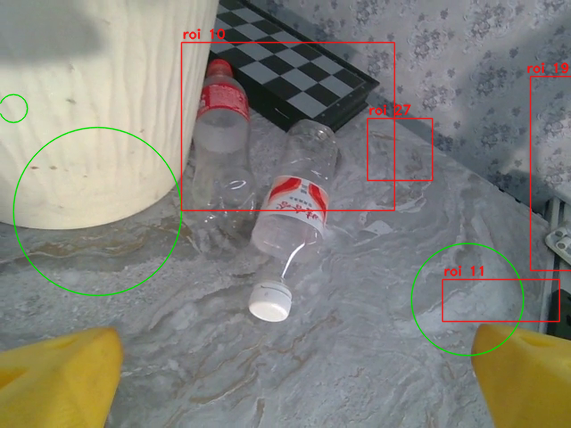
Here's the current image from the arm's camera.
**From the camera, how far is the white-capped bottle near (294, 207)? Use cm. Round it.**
As far as I can tell, the white-capped bottle near (294, 207) is 30cm from the camera.

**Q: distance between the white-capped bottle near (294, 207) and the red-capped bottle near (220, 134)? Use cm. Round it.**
The estimated distance from the red-capped bottle near (220, 134) to the white-capped bottle near (294, 207) is 12cm.

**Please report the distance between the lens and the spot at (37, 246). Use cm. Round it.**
From where the picture was taken, the spot at (37, 246) is about 28cm away.

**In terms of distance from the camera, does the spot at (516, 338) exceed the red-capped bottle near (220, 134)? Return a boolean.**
false

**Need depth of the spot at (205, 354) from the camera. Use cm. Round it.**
The z-distance from the camera to the spot at (205, 354) is 27cm.

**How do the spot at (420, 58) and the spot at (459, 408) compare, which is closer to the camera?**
Of the spot at (420, 58) and the spot at (459, 408), the one in front from the camera's view is the spot at (459, 408).

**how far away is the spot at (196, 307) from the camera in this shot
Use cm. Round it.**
From the viewpoint of this photo, the spot at (196, 307) is 29cm away.

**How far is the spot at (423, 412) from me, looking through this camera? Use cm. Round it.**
The spot at (423, 412) lies at roughly 29cm from the camera.

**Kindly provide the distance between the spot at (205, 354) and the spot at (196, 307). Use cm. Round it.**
As the crow flies, the spot at (205, 354) to the spot at (196, 307) is 4cm.

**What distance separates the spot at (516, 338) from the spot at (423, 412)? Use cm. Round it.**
The distance separating the spot at (516, 338) and the spot at (423, 412) is roughly 25cm.

